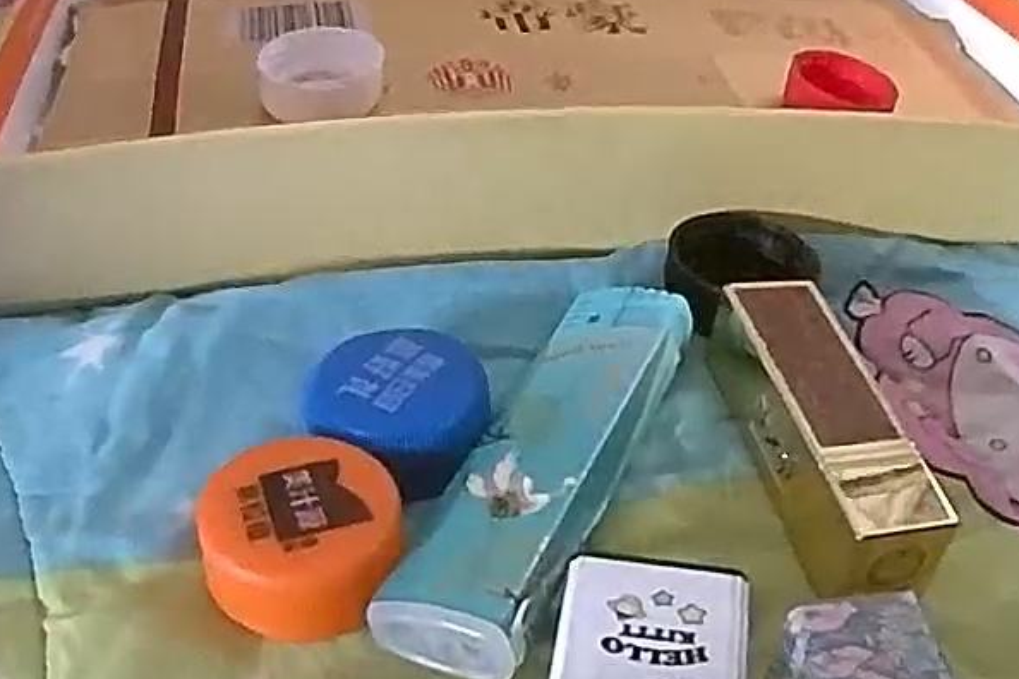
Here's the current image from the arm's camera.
Question: How wide is the teal case at pixel (x=546, y=479), for grasping purposes?
Answer: 20 millimetres.

Question: Which has the larger distance to the camera, the gold box at pixel (x=829, y=444) or the white cap at pixel (x=318, y=76)?
Answer: The white cap.

Question: Pick the farther one: the shallow cardboard tray at pixel (x=580, y=204) or the blue cap at pixel (x=395, y=402).
Answer: The shallow cardboard tray.

Question: Estimate the distance between the camera and the printed orange cap at pixel (x=301, y=534).
Answer: 138 millimetres.

Question: Need the closer of the red cap at pixel (x=841, y=84) and the black cap at pixel (x=743, y=256) to the camera.
Answer: The black cap.

